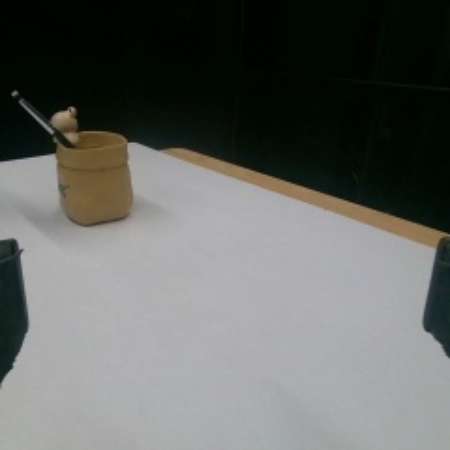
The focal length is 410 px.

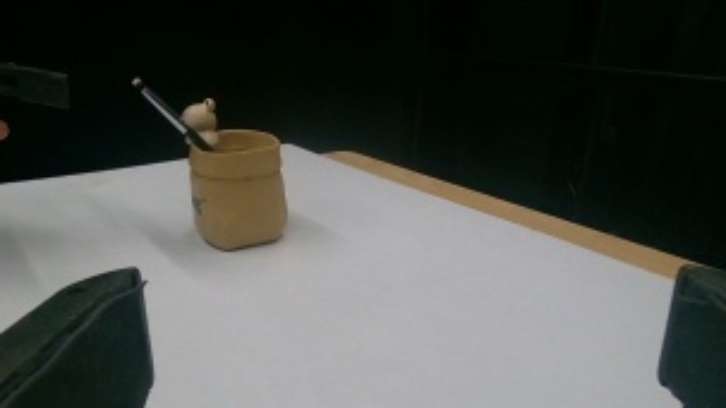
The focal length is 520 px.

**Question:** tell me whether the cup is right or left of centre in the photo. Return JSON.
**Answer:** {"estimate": "left"}

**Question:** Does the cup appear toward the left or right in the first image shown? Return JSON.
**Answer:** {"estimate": "left"}

